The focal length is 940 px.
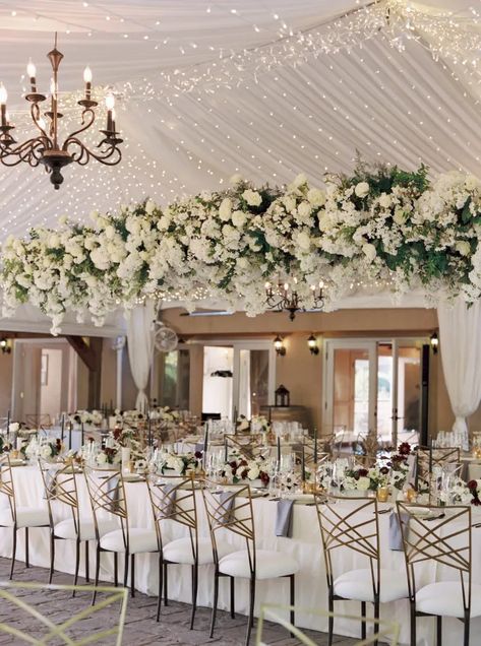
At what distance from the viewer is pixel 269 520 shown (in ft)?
23.5

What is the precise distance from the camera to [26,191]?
31.2 feet

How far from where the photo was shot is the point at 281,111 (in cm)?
702

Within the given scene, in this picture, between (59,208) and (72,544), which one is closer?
(72,544)

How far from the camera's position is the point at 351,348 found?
57.8 feet

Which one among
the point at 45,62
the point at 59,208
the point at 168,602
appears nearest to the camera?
the point at 45,62

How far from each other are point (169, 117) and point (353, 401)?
10703mm

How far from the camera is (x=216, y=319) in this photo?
1842cm

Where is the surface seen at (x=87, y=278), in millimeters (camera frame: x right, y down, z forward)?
(-1246, -361, 7715)

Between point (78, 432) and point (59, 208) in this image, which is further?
point (78, 432)

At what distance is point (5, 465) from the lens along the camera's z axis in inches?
360

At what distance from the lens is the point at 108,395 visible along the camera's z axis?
2008 centimetres

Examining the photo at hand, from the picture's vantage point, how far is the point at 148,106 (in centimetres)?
757

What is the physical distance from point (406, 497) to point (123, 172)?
4.45 meters

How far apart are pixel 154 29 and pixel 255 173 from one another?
132 inches

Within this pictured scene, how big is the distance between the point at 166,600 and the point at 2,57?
4.32 m

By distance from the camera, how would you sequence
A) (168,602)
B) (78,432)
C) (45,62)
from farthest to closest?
(78,432)
(168,602)
(45,62)

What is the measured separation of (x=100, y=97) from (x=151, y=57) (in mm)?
1636

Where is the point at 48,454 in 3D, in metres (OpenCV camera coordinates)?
(-1.89, 1.29, 9.27)

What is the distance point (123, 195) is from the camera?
10.3m

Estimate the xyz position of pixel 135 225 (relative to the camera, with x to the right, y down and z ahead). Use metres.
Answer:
(-0.79, -0.73, 7.13)

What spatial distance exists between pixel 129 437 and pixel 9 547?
8.56 feet

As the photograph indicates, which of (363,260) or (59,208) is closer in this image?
(363,260)
